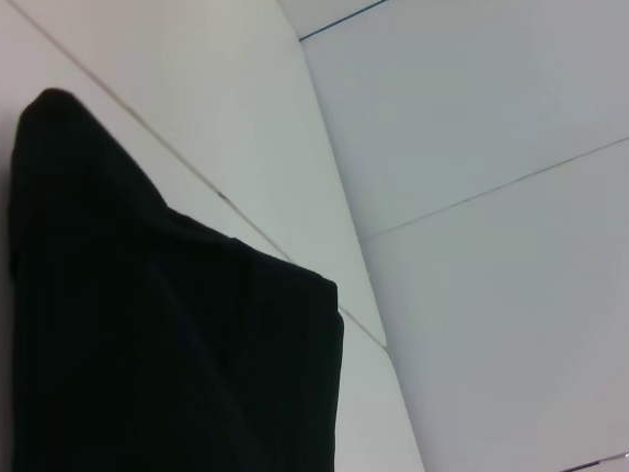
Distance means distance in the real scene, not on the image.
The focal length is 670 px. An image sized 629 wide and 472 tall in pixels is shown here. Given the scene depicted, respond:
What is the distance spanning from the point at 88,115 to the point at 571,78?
751 mm

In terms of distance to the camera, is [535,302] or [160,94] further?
[535,302]

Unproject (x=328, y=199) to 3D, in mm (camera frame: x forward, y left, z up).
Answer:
(839, -17, 46)

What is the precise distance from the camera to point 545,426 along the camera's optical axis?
0.777 m

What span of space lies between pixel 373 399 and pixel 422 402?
179mm

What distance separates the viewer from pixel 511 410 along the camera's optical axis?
796mm

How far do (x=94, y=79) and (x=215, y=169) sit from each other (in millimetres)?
138

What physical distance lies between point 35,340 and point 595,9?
90.4 centimetres

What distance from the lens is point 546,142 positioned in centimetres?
88.6

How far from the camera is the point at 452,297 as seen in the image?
866 mm

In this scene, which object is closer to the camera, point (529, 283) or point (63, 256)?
point (63, 256)

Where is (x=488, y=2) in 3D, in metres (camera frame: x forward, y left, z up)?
(0.981, -0.252, 0.339)

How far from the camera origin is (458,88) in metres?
0.957

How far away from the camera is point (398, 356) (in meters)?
0.866

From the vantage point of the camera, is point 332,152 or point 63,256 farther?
point 332,152

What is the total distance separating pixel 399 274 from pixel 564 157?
0.262 metres

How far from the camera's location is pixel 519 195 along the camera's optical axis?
0.876 m

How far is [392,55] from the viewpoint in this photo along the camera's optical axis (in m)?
1.013

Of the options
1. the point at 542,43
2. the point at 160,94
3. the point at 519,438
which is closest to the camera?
the point at 160,94

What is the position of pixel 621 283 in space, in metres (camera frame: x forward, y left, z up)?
(0.797, -0.365, -0.056)

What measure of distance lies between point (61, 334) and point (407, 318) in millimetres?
673

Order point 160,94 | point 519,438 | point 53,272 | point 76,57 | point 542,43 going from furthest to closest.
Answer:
1. point 542,43
2. point 519,438
3. point 160,94
4. point 76,57
5. point 53,272

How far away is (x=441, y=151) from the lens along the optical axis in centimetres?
93.7
